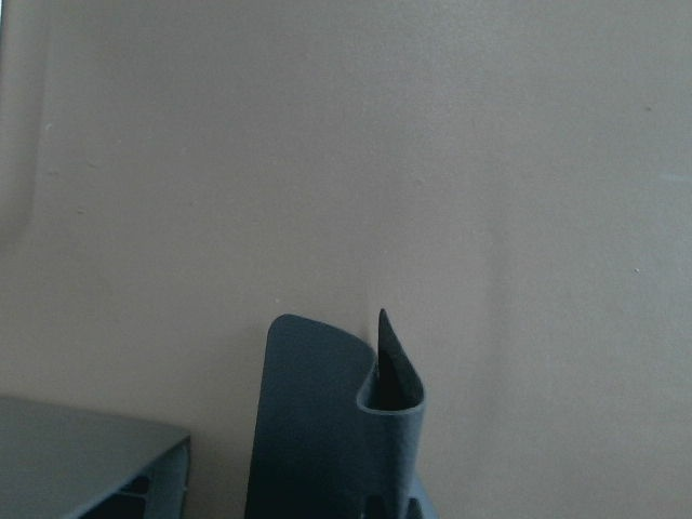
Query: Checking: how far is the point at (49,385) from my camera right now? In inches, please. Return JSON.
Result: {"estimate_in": 8.8}
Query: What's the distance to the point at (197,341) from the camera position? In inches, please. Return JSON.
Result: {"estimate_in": 8.8}
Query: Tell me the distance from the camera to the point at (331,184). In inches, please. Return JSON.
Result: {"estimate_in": 8.9}
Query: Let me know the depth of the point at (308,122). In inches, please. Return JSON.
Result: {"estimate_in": 8.9}
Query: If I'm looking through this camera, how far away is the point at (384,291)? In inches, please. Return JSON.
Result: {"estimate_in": 8.9}
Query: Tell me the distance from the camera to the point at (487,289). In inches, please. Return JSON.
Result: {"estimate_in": 8.9}
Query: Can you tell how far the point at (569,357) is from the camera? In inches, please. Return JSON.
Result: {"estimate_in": 9.0}
